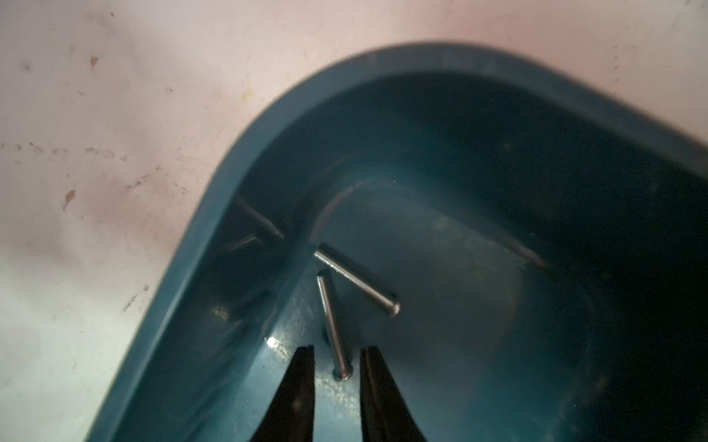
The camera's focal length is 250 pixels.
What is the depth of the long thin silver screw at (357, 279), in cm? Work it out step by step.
Physical span ~ 4.5 cm
Edge pixels: (317, 248), (398, 312)
Span in pixels = sqrt((398 - 317)**2 + (312 - 248)**2) = 103 px
Distance from the camera = focal length * physical span / span in pixels = 250 * 4.5 / 103 = 10.9 cm
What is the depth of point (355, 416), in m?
0.114
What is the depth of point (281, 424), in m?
0.061
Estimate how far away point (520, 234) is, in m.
0.105
